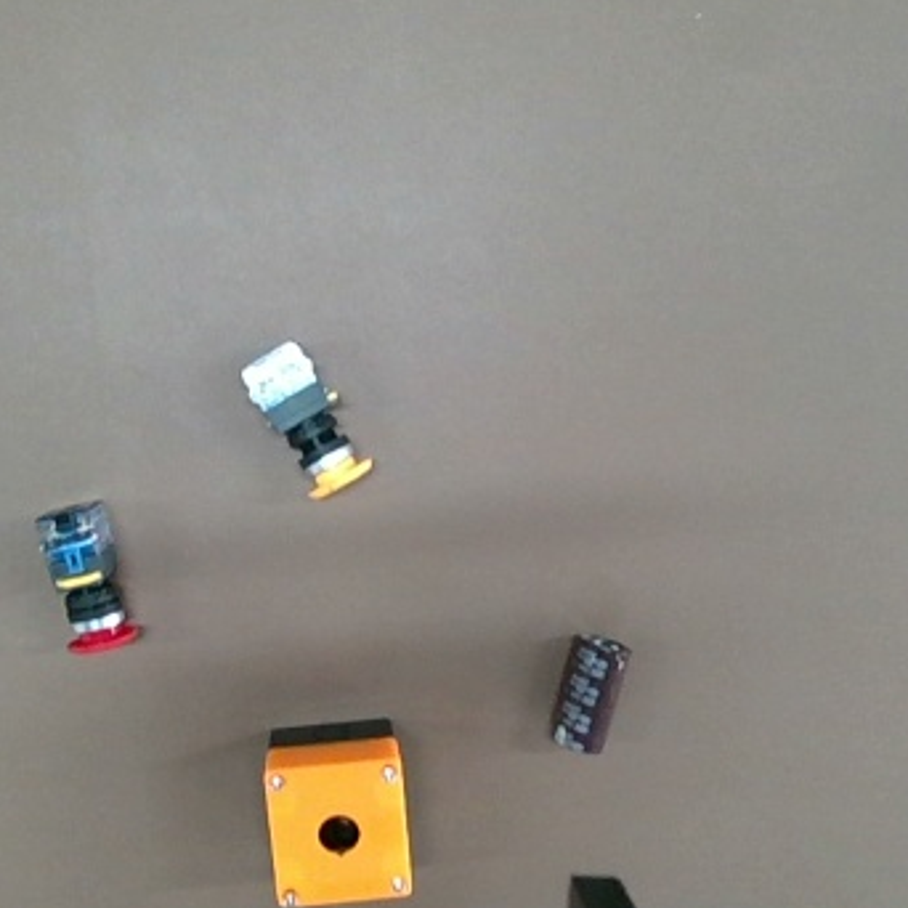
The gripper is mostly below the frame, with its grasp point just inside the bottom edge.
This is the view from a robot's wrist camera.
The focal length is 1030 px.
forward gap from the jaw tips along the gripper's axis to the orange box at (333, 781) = 36.0 cm
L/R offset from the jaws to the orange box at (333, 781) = right 0.9 cm
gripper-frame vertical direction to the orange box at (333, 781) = down
